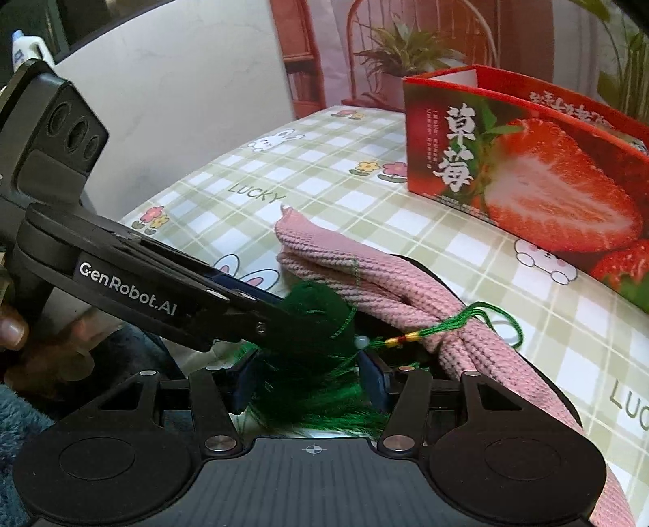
Can you tell if the spot at pixel 71,434 is closer to the camera than the spot at pixel 360,82?
Answer: yes
Estimate the camera's range to the spot at pixel 219,264. (Unit: centimeters)
Answer: ~29.1 centimetres
Ranking the spot at pixel 529,144 and the spot at pixel 417,468 by distance from the camera, which comes out farther?
Answer: the spot at pixel 529,144
Is the spot at pixel 529,220 more than 35 centimetres from where the picture was taken?
Answer: no
Find the distance between the spot at pixel 71,434 and the spot at pixel 529,144. (Unit: centimeters)
Answer: ~30.9 centimetres
From the camera, how far is the spot at pixel 488,318? (Unit: centimeters)
Answer: ~19.8 centimetres
Using depth, how far is the spot at pixel 417,468 from the spot at pixel 529,220? (Unit: centimeters)
Answer: ~27.1 centimetres
Next, the distance between the spot at pixel 488,318 and the spot at pixel 219,264. (Unit: centimeters)
Answer: ~24.6 centimetres
